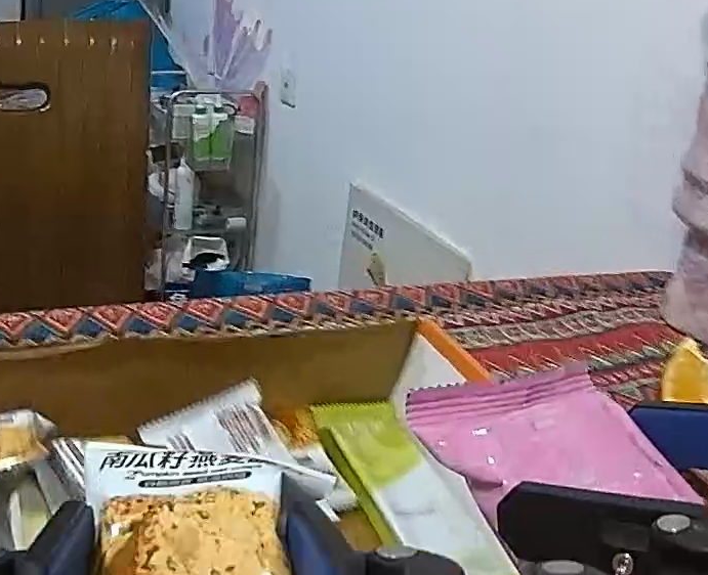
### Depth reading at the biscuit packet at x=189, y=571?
roughly 126 mm

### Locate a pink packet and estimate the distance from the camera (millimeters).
x=526, y=445, 196 mm

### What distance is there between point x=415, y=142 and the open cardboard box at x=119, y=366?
roughly 1046 mm

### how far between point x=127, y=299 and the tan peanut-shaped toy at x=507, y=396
not in the image

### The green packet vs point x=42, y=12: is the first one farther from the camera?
no

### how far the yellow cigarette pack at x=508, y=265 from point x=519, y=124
no yellow cigarette pack in view

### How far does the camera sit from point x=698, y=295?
roughly 629 mm

